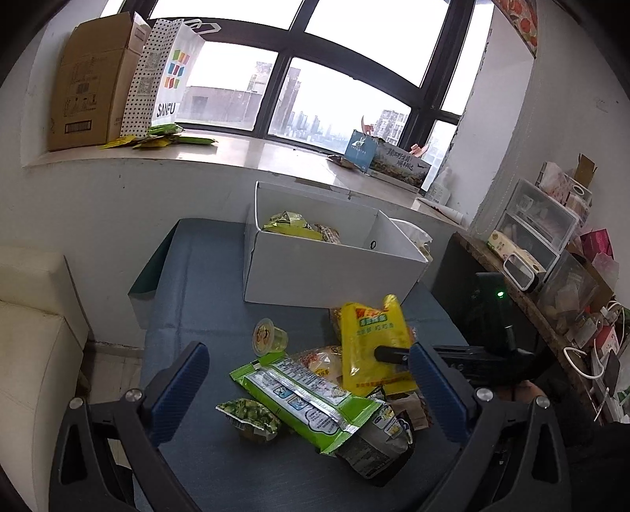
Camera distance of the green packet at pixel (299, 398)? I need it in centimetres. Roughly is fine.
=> 21
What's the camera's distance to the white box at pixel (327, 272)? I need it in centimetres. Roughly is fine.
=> 34
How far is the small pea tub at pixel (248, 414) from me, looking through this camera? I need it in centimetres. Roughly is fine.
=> 19
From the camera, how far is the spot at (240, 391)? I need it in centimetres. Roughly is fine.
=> 24
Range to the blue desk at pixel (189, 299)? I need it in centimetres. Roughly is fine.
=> 31
